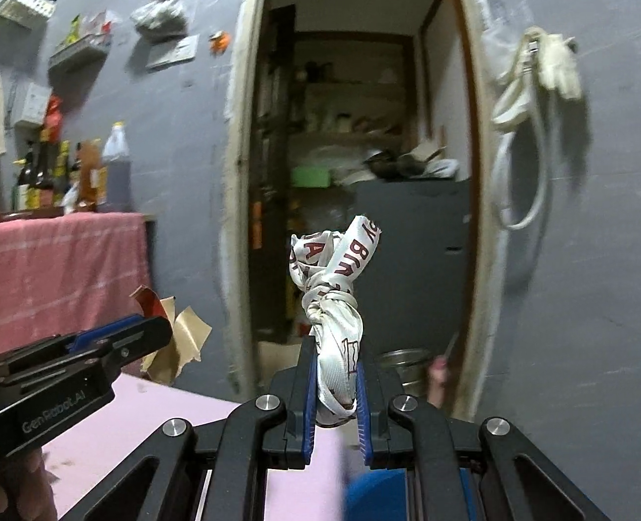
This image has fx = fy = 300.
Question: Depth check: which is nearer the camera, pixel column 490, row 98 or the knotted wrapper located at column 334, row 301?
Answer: Pixel column 490, row 98 and the knotted wrapper located at column 334, row 301 differ in depth, and the closer of them is the knotted wrapper located at column 334, row 301.

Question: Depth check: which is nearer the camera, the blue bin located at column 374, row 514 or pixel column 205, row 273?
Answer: The blue bin located at column 374, row 514 and pixel column 205, row 273 differ in depth, and the closer of them is the blue bin located at column 374, row 514.

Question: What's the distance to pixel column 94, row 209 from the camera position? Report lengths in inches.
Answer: The estimated depth of pixel column 94, row 209 from the camera is 25.1 in.

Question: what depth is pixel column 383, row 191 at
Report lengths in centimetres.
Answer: The z-distance from the camera to pixel column 383, row 191 is 110.0 cm.

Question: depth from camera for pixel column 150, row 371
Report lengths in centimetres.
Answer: The camera sees pixel column 150, row 371 at a depth of 16.3 cm.

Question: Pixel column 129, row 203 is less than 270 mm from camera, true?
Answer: No.

